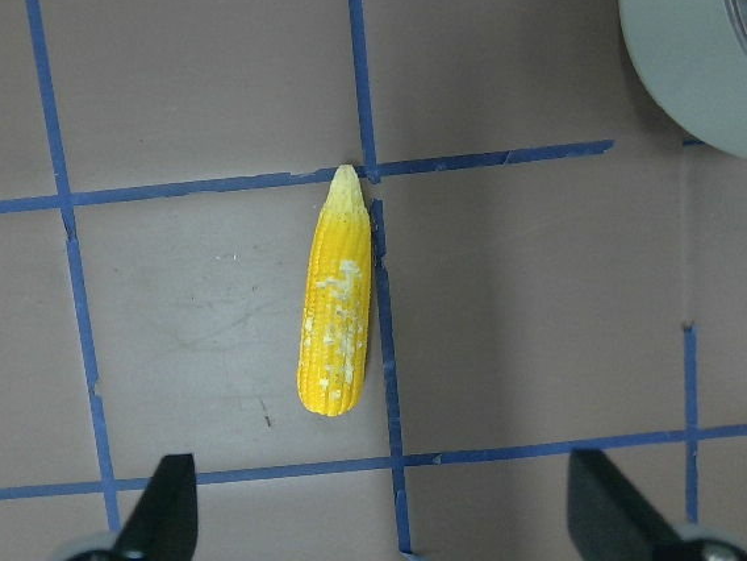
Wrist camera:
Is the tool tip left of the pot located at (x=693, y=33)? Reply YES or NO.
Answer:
YES
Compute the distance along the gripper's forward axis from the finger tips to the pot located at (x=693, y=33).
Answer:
8.4 inches
